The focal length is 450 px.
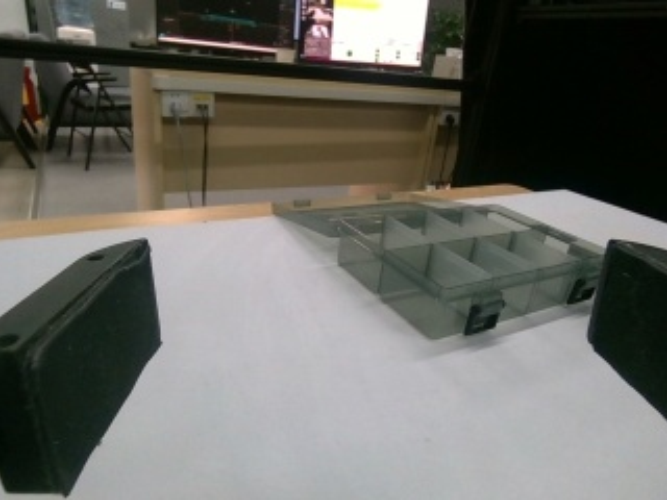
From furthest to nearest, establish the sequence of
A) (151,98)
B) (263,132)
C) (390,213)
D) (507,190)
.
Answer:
(263,132) → (151,98) → (507,190) → (390,213)

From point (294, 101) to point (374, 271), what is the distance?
1434 mm

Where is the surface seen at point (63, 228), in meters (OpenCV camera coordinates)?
(-0.277, -0.022, 0.457)

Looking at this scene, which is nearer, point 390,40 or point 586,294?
point 586,294

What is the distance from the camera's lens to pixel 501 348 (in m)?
0.31

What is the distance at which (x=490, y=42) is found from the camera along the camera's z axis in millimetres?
1394

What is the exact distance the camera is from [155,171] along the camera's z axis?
1.57 meters

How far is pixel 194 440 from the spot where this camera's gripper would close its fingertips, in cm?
15.6

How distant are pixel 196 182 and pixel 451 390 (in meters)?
1.51

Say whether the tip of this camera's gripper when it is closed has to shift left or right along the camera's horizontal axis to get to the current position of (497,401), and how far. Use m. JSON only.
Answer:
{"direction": "right", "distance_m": 0.087}

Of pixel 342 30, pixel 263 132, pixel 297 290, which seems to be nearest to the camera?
pixel 297 290

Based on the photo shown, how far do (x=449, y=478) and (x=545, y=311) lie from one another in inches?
7.97

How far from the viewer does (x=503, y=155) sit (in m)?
1.48

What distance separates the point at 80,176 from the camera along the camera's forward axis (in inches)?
109.84

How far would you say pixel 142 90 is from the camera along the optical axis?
60.44 inches

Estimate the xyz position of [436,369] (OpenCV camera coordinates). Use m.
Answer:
(0.064, 0.075, 0.284)

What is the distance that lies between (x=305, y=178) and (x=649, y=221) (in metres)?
1.31

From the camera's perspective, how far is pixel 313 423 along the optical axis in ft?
0.76

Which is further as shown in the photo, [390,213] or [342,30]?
[342,30]

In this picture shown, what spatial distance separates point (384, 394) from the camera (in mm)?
258

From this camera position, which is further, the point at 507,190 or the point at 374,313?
the point at 507,190

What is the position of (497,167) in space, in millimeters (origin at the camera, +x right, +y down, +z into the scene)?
(543, -274, 1511)

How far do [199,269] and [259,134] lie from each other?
1.37 meters

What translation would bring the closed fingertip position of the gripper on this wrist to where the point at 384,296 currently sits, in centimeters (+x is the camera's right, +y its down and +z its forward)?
(3.1, 3.4, 23.6)

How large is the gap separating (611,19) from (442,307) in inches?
46.64

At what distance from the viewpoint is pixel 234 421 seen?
22.8cm

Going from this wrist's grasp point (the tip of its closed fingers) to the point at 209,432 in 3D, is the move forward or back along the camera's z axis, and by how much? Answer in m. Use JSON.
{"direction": "forward", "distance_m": 0.109}
